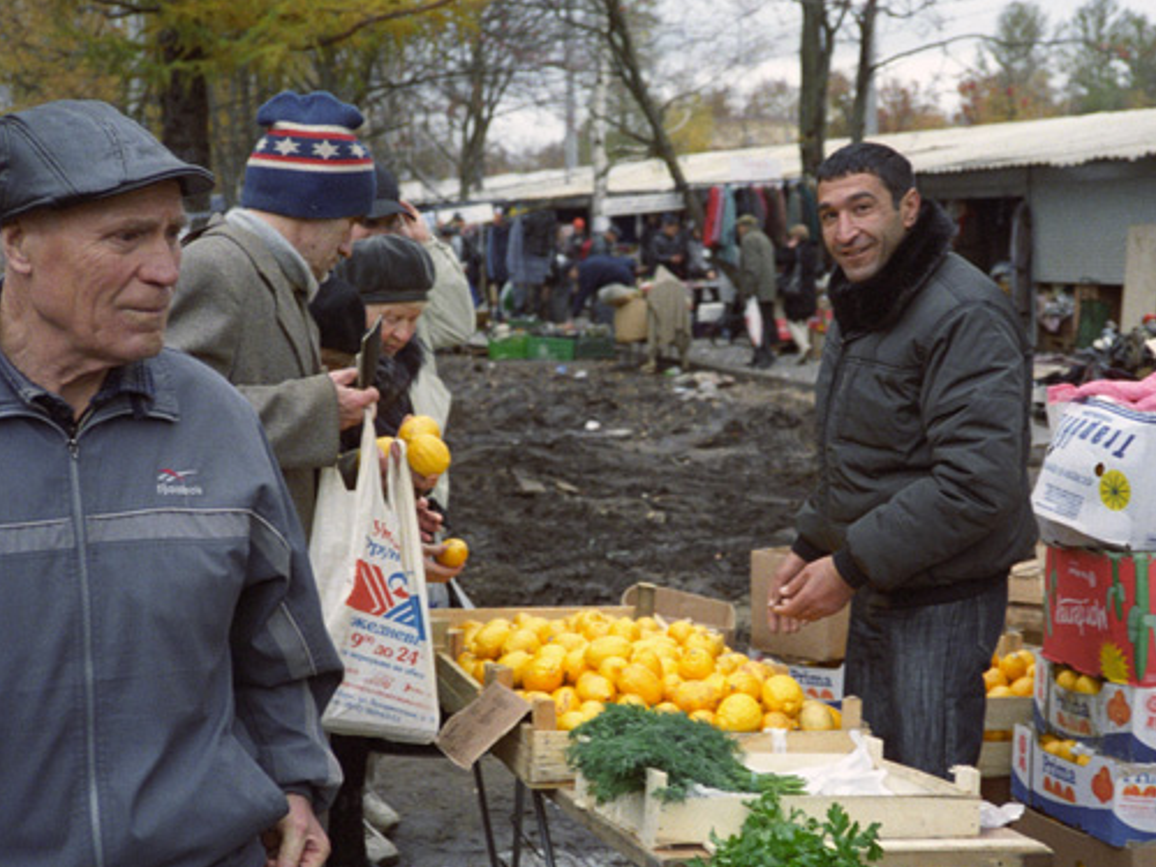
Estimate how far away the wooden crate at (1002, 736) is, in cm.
498.4
